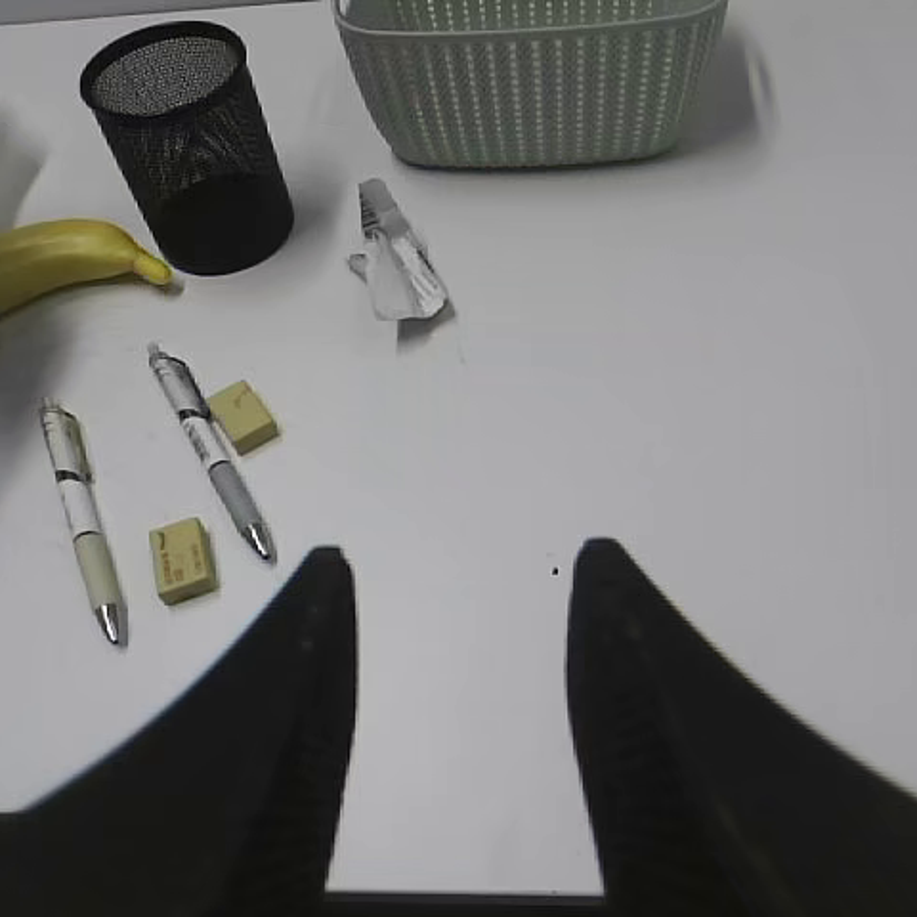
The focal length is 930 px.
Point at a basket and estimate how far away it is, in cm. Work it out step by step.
Position in the image: (472, 85)
Endpoints: (360, 84), (698, 84)
Size in pixels = 698 − 360 = 338 px
Physical size ≈ 17.3 cm
Distance = focal length × physical size ÷ size in pixels = 930 × 17.3 ÷ 338 = 47.6 cm
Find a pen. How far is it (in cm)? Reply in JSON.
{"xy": [174, 377], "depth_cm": 44.2}
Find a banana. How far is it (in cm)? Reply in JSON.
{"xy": [25, 262], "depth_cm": 47.5}
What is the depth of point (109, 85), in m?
0.45
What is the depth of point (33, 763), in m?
0.34
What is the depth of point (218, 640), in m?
0.36
